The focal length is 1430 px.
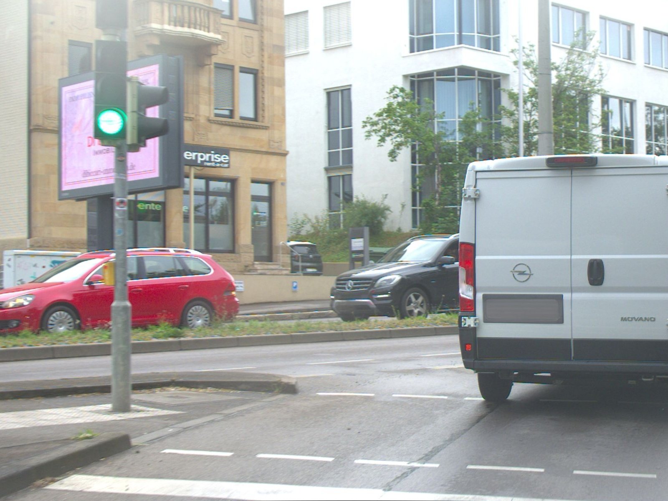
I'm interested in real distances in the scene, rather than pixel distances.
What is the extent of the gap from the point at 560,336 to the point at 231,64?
35.7m

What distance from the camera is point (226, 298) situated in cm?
2406

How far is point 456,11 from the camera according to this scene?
56760 millimetres

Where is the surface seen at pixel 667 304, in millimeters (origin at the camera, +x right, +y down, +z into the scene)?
(2670, 430, 11444)

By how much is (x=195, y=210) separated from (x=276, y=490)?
36873mm

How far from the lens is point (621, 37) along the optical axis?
62.0 m

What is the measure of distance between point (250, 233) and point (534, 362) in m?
35.1

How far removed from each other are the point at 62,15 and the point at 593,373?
32.4 metres

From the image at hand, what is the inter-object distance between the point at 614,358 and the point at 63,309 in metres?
12.3

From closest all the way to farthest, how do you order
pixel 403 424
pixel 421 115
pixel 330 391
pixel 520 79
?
pixel 403 424
pixel 330 391
pixel 421 115
pixel 520 79

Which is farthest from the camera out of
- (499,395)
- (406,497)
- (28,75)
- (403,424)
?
(28,75)

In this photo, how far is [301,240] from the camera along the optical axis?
49815 mm

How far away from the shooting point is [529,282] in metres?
11.8

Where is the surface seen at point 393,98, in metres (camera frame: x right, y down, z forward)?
(2.38, -6.03, 57.09)

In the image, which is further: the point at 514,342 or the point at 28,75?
the point at 28,75

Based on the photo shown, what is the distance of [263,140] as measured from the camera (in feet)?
155

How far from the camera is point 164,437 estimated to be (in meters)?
10.2

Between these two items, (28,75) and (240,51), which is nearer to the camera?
(28,75)

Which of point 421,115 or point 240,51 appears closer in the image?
point 240,51

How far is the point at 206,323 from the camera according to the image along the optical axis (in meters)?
23.8

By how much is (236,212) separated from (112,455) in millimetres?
40663

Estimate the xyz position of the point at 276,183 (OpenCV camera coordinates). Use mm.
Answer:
(-1947, -2256, 48539)

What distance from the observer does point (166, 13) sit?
43.3m
